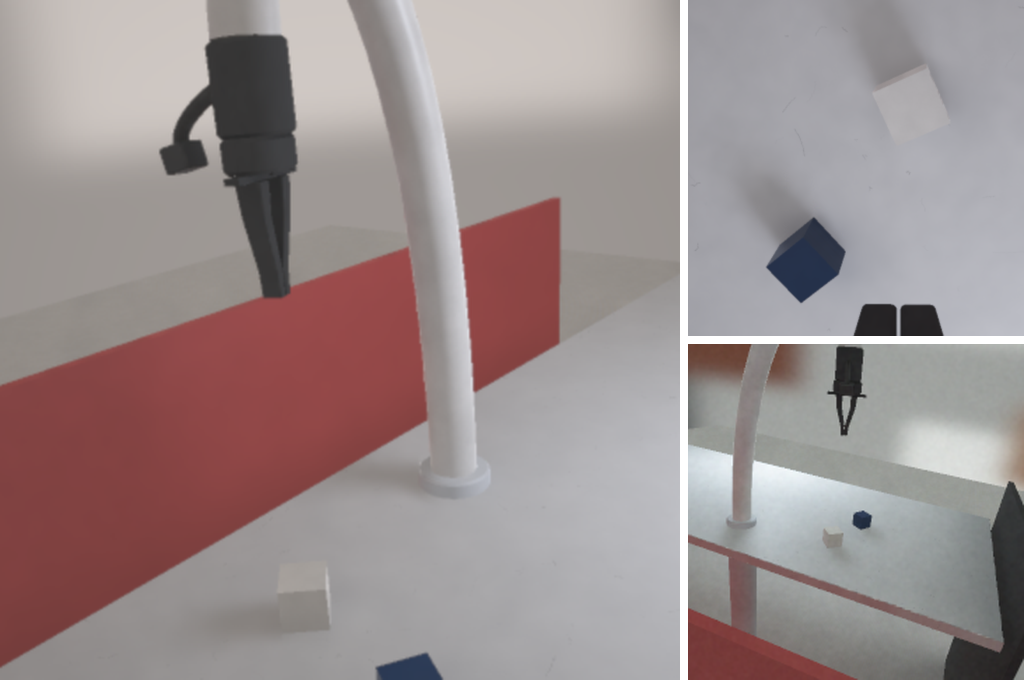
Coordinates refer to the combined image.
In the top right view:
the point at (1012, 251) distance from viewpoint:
46 cm
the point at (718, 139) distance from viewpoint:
47 cm
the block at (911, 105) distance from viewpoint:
39 cm
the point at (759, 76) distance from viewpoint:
44 cm
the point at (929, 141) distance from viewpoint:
44 cm
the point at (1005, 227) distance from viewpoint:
46 cm
